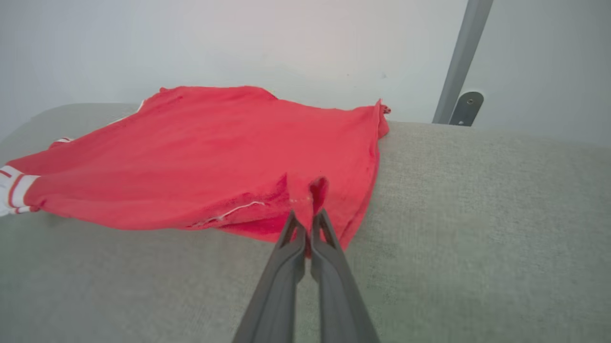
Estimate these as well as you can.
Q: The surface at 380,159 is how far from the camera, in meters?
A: 0.251 m
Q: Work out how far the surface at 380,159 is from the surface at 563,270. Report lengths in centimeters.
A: 16.7 cm
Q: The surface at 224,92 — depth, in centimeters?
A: 39.6 cm
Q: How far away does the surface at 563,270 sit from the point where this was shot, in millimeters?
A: 165 mm
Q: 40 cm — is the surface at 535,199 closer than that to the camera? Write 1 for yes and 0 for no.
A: 1
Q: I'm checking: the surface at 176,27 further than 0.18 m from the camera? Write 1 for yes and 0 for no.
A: 1
